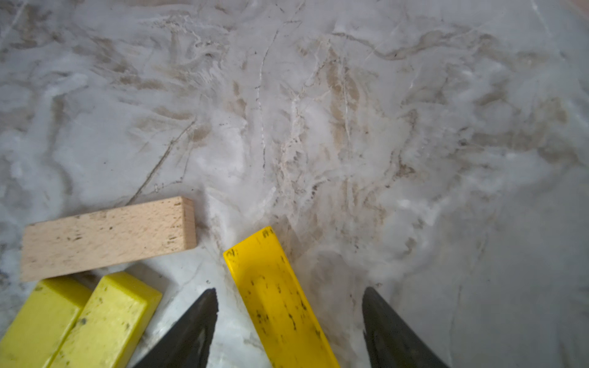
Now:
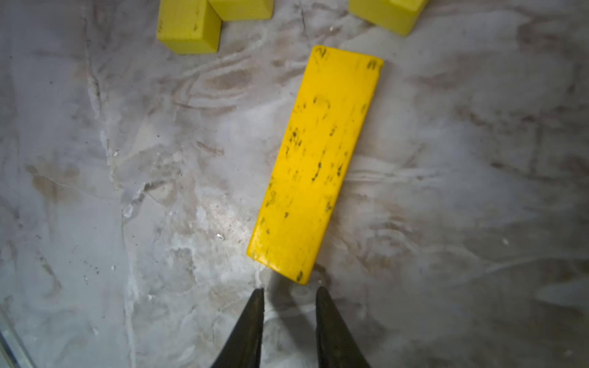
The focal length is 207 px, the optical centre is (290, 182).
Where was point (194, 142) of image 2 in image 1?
out of view
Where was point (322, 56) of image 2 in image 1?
moved
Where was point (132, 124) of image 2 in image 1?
out of view
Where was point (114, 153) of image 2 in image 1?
out of view
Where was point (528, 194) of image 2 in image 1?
out of view
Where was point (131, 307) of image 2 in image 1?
out of view
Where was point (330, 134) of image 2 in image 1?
moved
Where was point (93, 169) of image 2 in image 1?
out of view
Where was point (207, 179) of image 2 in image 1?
out of view
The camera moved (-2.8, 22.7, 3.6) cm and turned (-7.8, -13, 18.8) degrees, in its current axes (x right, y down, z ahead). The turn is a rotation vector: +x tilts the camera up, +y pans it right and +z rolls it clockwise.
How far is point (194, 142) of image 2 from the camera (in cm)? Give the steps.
In image 1: out of view, so can't triangulate
Depth ≈ 11.7 cm
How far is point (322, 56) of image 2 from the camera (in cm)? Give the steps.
In image 1: it moved, so can't triangulate
Depth ≈ 8.4 cm
